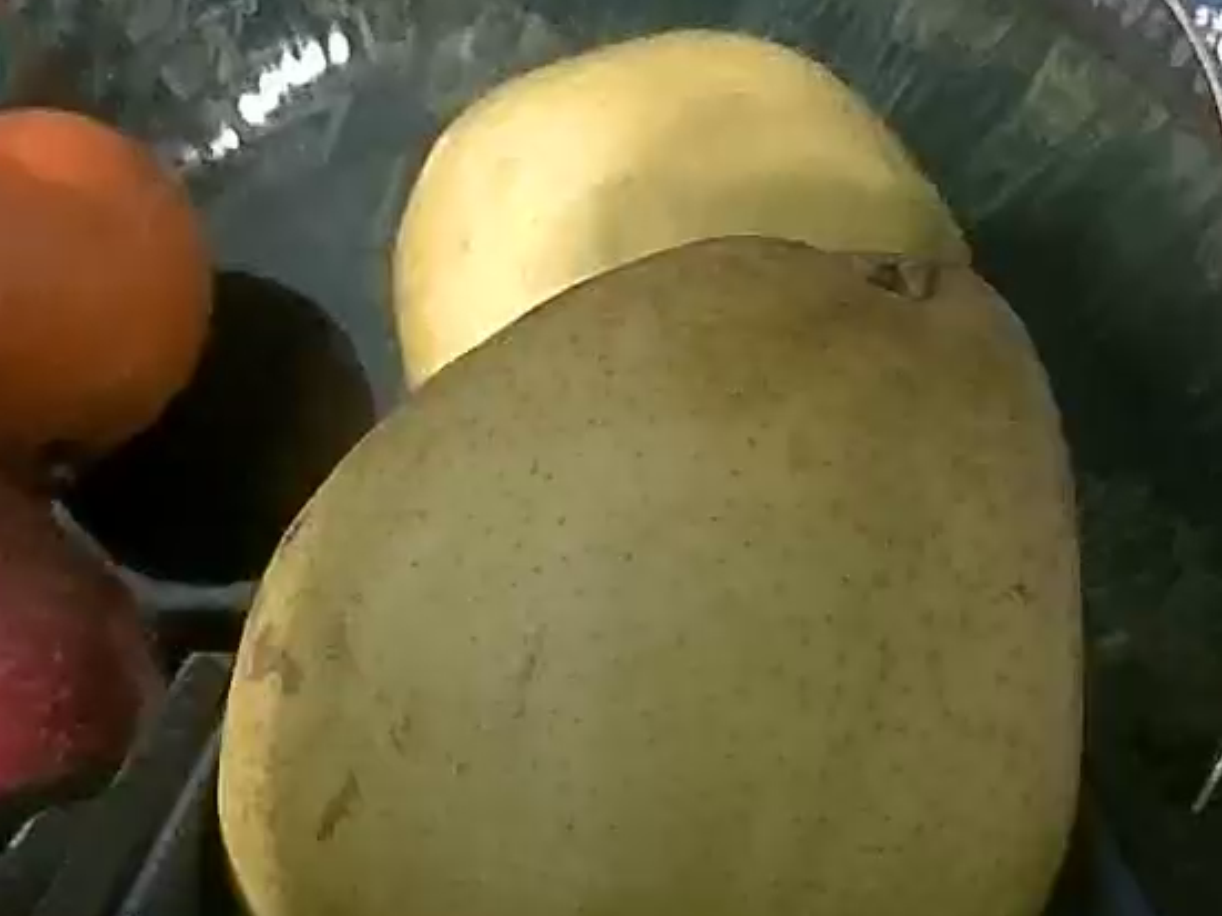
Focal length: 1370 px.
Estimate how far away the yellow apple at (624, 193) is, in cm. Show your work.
Physical size ≈ 6.2 cm
Opposite edges: (394, 233), (904, 146)
Apparent size = √((904 - 394)² + (233 - 146)²) = 517 px
Depth = focal length · physical size / apparent size = 1370 · 6.2 / 517 = 16.4 cm
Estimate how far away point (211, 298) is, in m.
0.209
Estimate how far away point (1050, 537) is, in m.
0.089
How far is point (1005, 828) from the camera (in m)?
0.082
